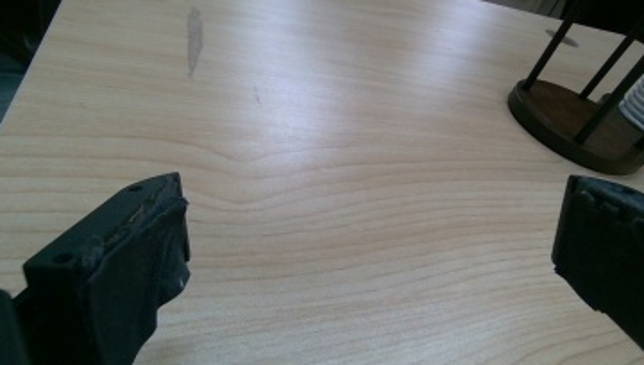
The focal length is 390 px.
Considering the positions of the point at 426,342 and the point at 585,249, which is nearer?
the point at 585,249

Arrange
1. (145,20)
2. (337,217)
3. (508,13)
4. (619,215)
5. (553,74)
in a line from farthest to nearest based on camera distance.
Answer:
(508,13) → (553,74) → (145,20) → (337,217) → (619,215)

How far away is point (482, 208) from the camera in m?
0.200

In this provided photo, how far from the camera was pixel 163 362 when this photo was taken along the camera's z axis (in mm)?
110

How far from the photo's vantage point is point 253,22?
11.22 inches

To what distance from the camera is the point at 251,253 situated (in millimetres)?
143

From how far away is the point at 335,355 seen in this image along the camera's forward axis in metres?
0.124

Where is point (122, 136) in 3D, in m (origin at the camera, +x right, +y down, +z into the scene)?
(-0.085, -0.020, 0.168)

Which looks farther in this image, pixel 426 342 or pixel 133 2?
pixel 133 2

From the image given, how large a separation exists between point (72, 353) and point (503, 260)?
0.551 feet

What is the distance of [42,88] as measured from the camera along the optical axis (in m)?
0.176

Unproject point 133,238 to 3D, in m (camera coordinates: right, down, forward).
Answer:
(-0.033, 0.010, 0.068)

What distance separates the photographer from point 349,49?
0.975ft

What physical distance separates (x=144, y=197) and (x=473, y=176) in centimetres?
18.6

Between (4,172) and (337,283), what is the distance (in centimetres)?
12.6

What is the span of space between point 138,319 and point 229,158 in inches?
4.36

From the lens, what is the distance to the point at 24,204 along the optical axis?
133mm

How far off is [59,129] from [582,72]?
1.616 ft

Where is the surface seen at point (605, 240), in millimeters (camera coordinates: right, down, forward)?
(55, 11, 73)

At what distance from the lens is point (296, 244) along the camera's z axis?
15.1 cm

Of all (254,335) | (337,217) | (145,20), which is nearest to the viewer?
(254,335)

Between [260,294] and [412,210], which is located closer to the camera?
[260,294]

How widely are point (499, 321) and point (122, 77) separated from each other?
20.7 centimetres
